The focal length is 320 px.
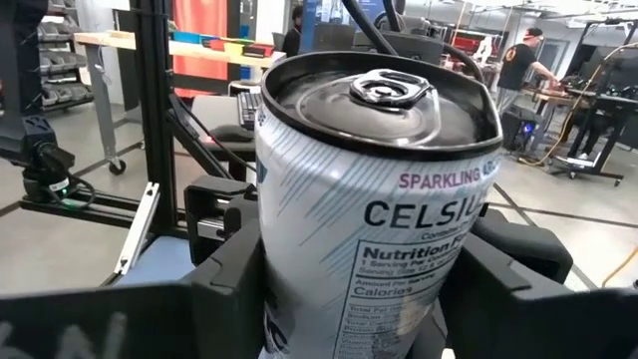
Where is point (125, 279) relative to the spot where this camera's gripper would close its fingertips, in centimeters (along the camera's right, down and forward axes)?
(-30.7, 12.8, 36.7)

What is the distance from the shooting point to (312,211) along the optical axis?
0.063m

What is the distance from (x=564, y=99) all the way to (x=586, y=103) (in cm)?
24.0

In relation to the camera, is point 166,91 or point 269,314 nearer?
point 269,314

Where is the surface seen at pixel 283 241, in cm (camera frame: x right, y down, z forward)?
(-0.9, 1.3, 7.2)

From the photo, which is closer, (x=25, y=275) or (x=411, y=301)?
(x=411, y=301)

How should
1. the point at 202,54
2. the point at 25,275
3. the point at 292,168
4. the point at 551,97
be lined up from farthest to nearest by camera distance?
1. the point at 551,97
2. the point at 202,54
3. the point at 25,275
4. the point at 292,168

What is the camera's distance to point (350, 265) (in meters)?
0.067

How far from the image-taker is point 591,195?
132.15 inches

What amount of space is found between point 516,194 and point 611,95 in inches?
69.84

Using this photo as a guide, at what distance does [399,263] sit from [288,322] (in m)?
0.036

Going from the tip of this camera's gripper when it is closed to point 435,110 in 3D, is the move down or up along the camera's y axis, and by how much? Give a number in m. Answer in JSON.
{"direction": "up", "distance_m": 0.035}

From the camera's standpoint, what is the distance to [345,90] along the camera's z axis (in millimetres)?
78

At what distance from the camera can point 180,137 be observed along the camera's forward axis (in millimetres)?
501

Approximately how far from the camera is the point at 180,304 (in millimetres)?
44

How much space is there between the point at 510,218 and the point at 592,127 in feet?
7.064

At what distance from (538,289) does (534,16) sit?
5926 millimetres

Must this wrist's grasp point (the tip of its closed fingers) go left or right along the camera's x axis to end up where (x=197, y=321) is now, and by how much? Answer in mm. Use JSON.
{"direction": "left", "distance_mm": 29}

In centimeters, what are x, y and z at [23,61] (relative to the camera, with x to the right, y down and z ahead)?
(-49.0, -19.6, 52.0)

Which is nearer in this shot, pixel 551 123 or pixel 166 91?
pixel 166 91

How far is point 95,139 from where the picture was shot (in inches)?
111.79

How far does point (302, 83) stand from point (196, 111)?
111.9cm

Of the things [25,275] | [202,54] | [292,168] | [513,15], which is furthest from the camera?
[513,15]

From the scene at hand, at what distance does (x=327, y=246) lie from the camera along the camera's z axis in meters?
0.066

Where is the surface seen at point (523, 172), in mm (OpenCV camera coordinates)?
(2343, -112, 3766)

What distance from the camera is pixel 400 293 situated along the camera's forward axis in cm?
7.3

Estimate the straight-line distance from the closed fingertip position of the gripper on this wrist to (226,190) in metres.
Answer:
0.107
